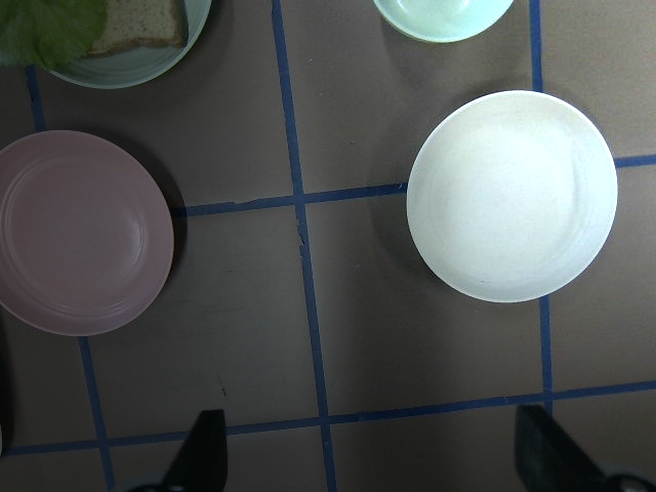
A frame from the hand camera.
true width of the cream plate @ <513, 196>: 20.2 cm
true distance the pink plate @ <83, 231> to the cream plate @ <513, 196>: 43.1 cm
